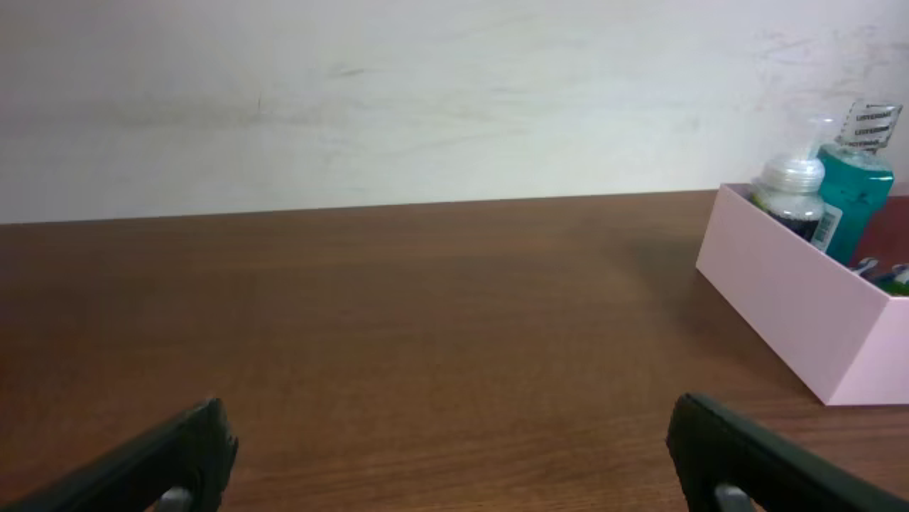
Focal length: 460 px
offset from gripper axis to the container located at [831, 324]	26 cm right / 11 cm down
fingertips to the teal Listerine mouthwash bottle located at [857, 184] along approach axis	28 cm
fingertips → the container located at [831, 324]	34 cm
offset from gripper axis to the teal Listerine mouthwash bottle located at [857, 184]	32 cm right / 3 cm down
